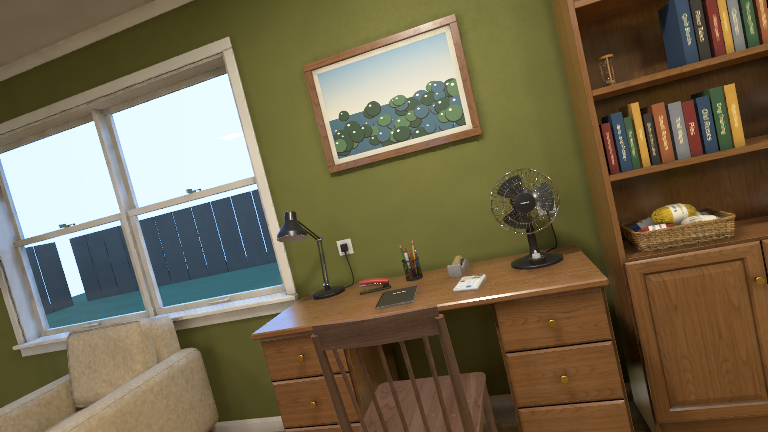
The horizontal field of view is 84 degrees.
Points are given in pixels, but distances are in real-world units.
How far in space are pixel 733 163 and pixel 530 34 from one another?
978mm

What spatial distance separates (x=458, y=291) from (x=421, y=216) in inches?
21.92

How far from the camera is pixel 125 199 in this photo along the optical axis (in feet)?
8.724

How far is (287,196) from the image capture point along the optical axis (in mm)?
2272

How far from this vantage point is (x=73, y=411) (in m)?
2.367

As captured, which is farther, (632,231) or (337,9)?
(337,9)

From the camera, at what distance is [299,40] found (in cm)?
214.4

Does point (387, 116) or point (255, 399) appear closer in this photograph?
point (387, 116)

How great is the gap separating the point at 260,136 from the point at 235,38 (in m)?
0.516

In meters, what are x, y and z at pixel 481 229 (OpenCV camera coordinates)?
(0.464, 0.064, 2.045)

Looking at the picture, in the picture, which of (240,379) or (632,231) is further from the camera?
(240,379)

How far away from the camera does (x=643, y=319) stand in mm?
1608

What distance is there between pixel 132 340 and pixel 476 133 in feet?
6.683

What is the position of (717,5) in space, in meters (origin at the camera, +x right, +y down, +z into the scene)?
(1.140, -0.719, 1.469)

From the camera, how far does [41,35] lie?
234.1 cm

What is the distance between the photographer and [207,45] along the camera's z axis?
7.399ft

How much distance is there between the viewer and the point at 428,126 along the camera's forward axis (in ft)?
6.670

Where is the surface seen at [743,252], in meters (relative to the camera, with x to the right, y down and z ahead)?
(1.255, 0.127, 1.500)

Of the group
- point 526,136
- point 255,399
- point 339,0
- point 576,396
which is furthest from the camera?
point 255,399

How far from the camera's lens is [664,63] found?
175.1 centimetres

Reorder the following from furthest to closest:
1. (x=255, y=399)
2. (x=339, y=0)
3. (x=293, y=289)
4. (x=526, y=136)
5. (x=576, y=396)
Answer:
1. (x=255, y=399)
2. (x=293, y=289)
3. (x=339, y=0)
4. (x=526, y=136)
5. (x=576, y=396)

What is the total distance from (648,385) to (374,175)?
1.449 m

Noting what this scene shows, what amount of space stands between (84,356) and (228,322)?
74.7 cm
